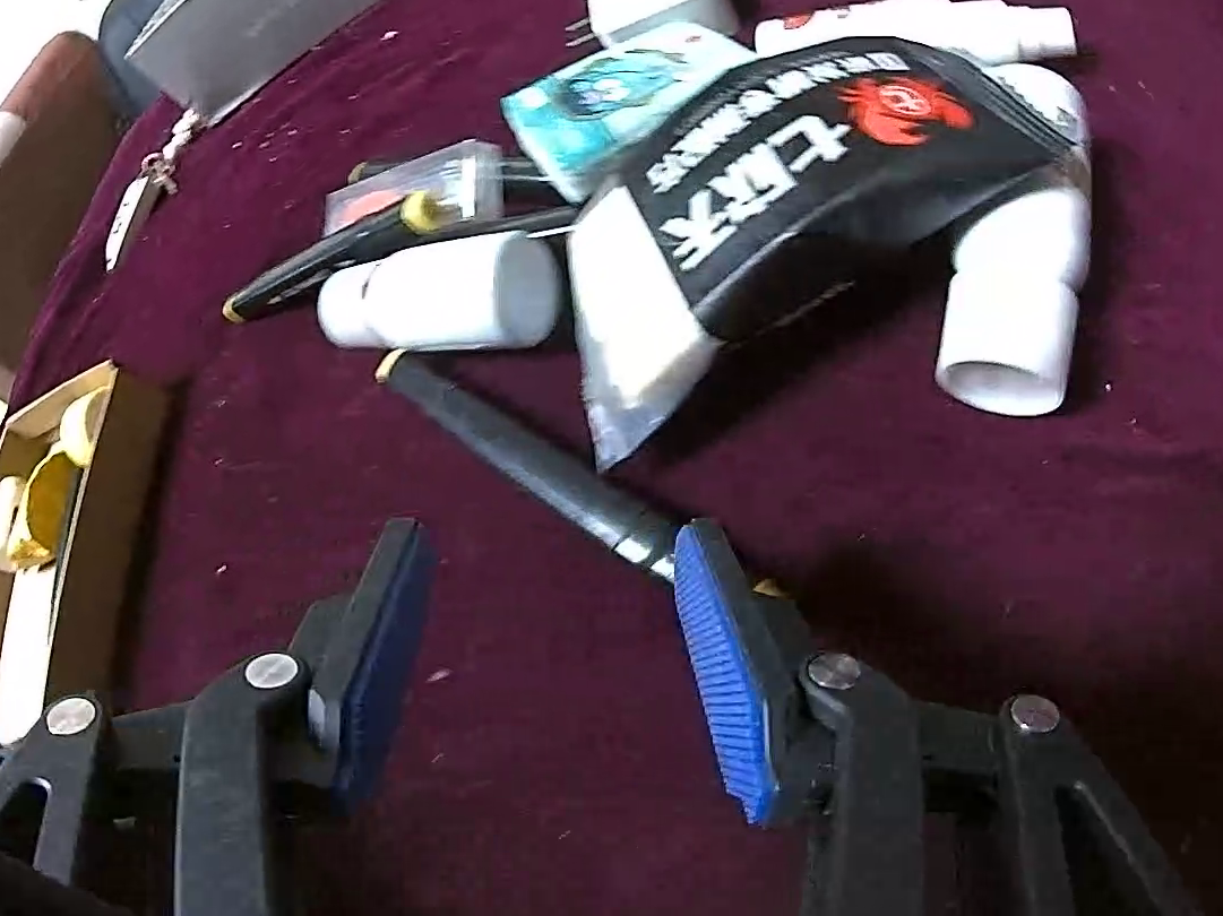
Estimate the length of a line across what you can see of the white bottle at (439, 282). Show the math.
Actual size ≈ 3.3 cm
Endpoints: (438, 241), (442, 351)
Size in pixels = √((442 − 438)² + (351 − 241)²) = 110 px
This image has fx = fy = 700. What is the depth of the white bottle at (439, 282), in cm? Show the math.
Distance from the camera = focal length × actual size / size in pixels = 700 × 3.3 / 110 = 21.0 cm
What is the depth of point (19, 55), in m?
1.48
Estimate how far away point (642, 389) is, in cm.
15.5
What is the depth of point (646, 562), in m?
0.15
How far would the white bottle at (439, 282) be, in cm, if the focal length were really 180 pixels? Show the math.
Distance from the camera = focal length × actual size / size in pixels = 180 × 3.3 / 110 = 5.4 cm
